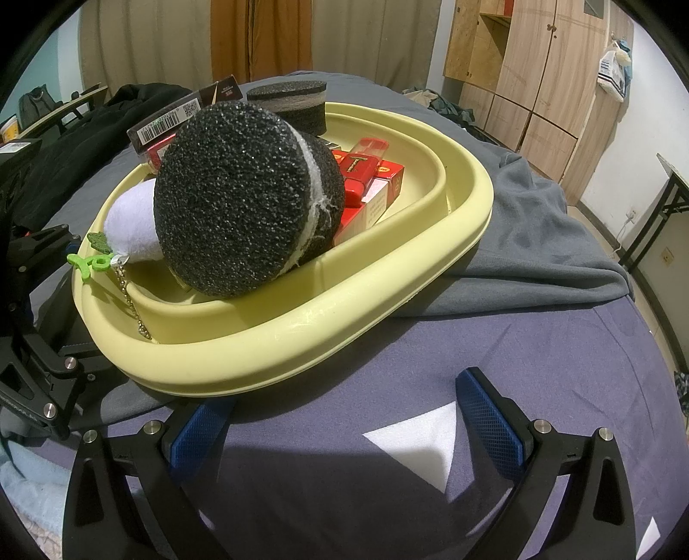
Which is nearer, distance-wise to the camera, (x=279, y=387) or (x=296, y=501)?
(x=296, y=501)

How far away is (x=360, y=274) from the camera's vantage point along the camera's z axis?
0.080m

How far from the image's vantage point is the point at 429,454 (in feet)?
0.294

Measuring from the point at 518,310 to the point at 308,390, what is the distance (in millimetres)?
124

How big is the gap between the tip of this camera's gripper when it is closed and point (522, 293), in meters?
0.108

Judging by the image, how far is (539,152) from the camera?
111.3 cm

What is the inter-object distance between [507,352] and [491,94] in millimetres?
1996

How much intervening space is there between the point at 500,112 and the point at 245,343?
1978 mm

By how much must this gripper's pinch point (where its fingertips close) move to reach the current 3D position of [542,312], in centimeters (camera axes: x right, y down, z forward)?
(11.9, -2.2, 0.1)

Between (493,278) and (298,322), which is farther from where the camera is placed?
(493,278)

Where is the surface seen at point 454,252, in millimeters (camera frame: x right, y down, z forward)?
(44, -15, 101)

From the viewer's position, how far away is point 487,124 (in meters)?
1.401

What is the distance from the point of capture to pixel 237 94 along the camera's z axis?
0.481 ft

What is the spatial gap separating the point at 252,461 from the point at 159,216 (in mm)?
97

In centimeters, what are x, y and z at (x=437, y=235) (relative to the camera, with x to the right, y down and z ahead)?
(3.6, -2.1, 9.8)

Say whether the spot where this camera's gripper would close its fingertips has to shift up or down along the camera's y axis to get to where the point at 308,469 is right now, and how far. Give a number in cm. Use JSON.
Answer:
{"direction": "down", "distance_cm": 3.3}

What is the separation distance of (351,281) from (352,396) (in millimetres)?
54

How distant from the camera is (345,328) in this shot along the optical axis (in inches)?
2.92

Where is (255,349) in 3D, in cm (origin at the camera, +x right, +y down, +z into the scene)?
(-2.4, 1.6, 6.6)

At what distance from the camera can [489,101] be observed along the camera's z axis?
128.3 centimetres

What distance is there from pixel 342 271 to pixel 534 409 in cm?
11.4

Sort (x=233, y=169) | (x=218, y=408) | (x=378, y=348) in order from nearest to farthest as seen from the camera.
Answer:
(x=233, y=169)
(x=218, y=408)
(x=378, y=348)

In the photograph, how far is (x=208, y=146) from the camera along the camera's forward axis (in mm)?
61

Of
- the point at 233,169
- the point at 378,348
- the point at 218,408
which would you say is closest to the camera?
the point at 233,169

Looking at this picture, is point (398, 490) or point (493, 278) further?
point (493, 278)

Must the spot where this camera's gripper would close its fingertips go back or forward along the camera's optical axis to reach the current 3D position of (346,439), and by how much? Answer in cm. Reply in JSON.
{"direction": "back", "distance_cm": 3.6}

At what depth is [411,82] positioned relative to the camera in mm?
1469
